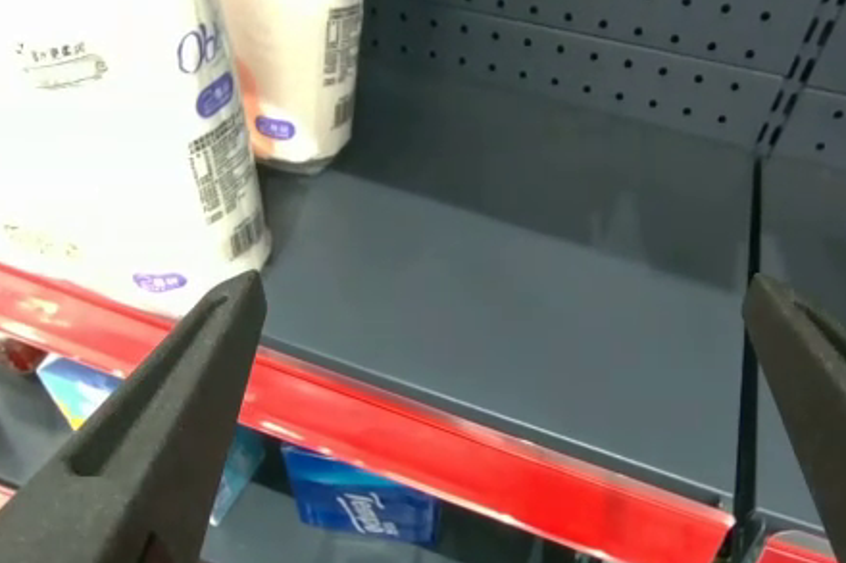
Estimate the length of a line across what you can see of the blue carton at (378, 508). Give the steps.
Physical size ≈ 14.7 cm
Opposite edges: (291, 482), (435, 525)
Size in pixels = √((435 - 291)² + (525 - 482)²) = 150 px
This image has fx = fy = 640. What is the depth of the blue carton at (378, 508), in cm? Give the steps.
Distance = focal length · physical size / size in pixels = 640 · 14.7 / 150 = 62.7 cm
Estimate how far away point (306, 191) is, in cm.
39.1
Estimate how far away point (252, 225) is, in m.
0.314
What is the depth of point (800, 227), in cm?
40.4
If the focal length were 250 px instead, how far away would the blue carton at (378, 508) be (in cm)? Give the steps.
Distance = focal length · physical size / size in pixels = 250 · 14.7 / 150 = 24.5 cm
